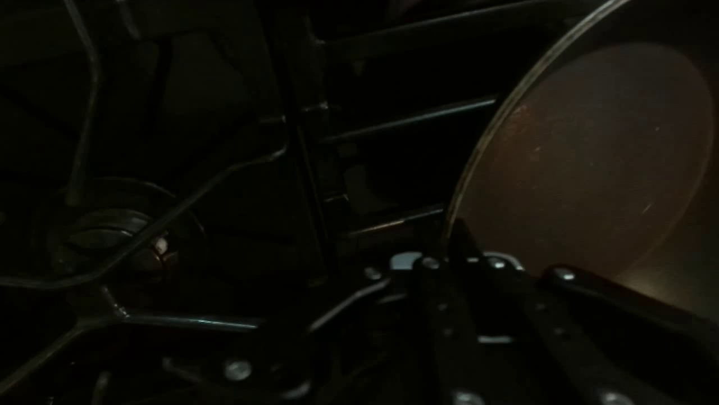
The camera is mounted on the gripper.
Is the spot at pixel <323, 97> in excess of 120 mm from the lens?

yes

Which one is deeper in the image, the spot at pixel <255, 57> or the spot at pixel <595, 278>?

the spot at pixel <255, 57>

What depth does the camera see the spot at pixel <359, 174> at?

about 237 mm

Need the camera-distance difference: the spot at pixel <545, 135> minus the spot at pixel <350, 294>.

about 60 mm

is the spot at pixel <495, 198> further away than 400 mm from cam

no

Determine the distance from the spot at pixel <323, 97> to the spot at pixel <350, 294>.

about 122 mm

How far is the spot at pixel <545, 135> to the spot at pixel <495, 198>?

about 32 mm

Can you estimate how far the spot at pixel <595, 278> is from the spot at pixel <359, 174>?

about 142 mm

